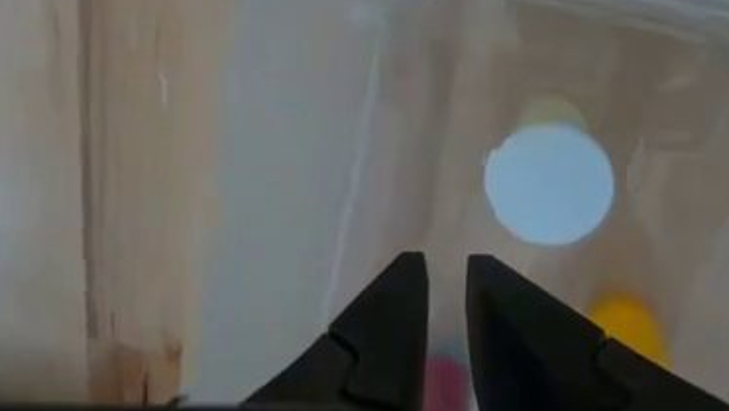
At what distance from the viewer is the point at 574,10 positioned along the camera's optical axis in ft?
0.608

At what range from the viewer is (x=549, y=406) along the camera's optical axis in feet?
0.218

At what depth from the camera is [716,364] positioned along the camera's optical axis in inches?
8.23

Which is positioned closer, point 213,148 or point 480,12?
point 480,12

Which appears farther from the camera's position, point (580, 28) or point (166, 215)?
point (166, 215)

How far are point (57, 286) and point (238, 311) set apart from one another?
8.4cm

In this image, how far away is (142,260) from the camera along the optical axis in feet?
0.856

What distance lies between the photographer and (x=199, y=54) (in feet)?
0.737

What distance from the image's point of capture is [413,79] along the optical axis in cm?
20.6

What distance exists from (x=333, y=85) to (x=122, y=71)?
0.081 metres

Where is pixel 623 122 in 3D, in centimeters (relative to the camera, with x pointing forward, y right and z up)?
(19.2, 8.0, 2.6)

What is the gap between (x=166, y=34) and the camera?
0.226 meters

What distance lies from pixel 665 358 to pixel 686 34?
0.106 m

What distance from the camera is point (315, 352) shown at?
0.233 feet

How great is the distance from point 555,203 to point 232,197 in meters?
0.135

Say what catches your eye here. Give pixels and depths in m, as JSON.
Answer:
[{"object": "white-capped bottle", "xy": [549, 183], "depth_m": 0.139}]

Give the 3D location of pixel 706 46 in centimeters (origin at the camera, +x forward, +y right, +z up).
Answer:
(17.9, 10.0, 4.7)

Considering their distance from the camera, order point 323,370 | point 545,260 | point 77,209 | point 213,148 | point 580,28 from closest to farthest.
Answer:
point 323,370
point 580,28
point 545,260
point 213,148
point 77,209
